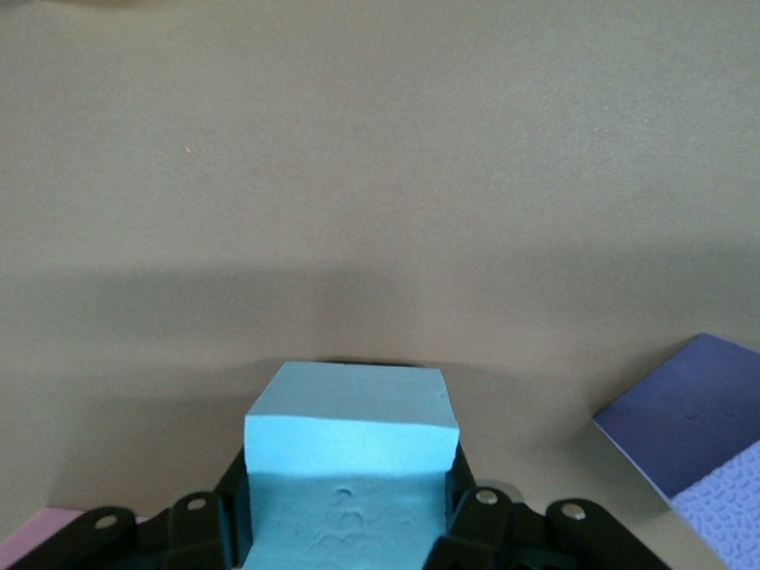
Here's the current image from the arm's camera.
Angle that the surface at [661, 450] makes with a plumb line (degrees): 2
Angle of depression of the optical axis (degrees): 81
